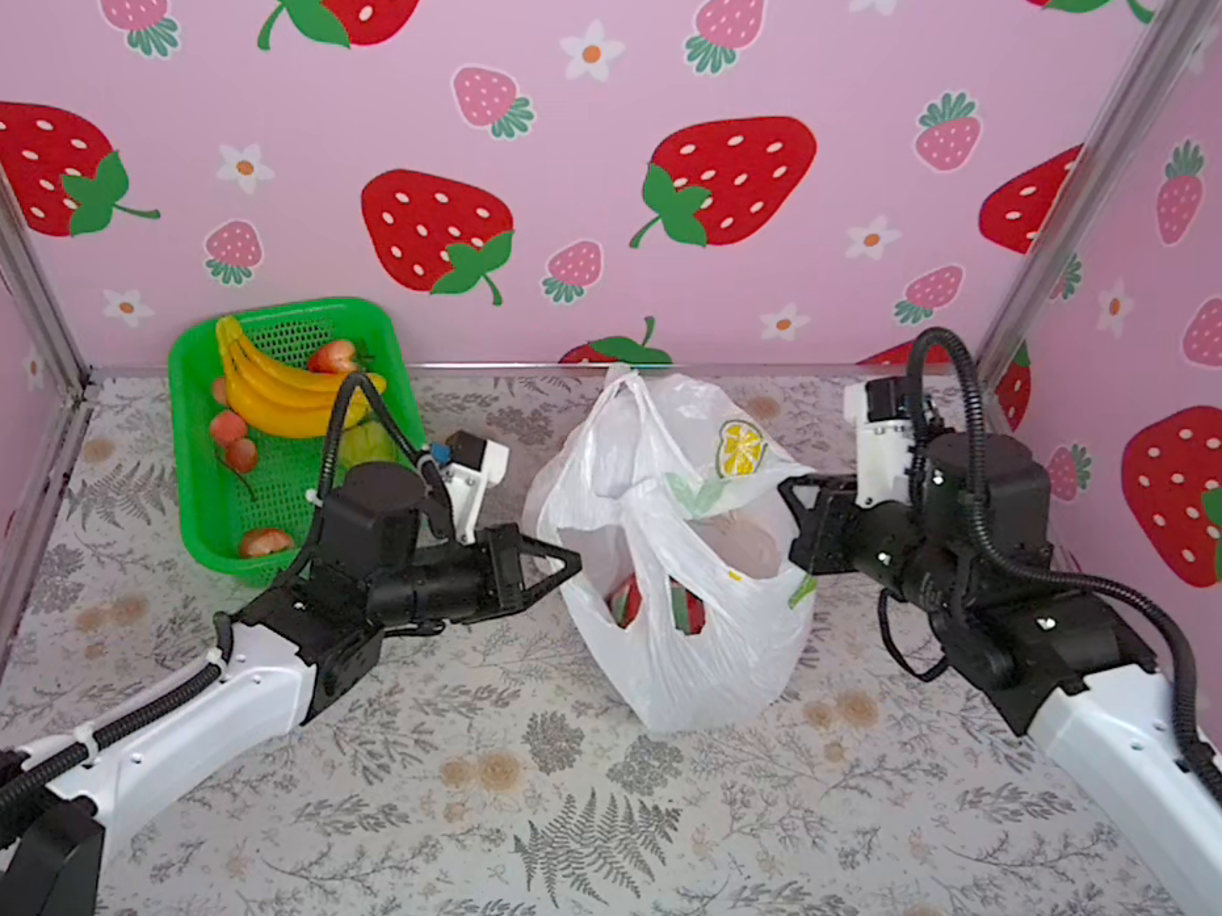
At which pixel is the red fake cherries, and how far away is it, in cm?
(229, 429), 113.3 cm
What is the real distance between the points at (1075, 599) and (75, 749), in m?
0.566
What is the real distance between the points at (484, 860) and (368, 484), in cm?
40.6
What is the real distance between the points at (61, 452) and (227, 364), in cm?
26.5
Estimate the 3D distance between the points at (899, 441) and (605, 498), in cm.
23.5
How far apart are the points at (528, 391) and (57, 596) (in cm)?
59.8
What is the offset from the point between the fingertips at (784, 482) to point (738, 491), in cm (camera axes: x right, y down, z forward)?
-3.5, 0.8, 0.9
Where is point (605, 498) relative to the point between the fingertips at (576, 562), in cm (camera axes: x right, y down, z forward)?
2.6, -5.2, 2.1
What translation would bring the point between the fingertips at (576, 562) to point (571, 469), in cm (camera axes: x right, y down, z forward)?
-0.5, -7.6, -0.6
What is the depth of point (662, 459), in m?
0.825
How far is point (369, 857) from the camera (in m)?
0.858
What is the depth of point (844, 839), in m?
0.870
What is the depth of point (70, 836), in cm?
43.1
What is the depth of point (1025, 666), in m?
0.537
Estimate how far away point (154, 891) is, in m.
0.840
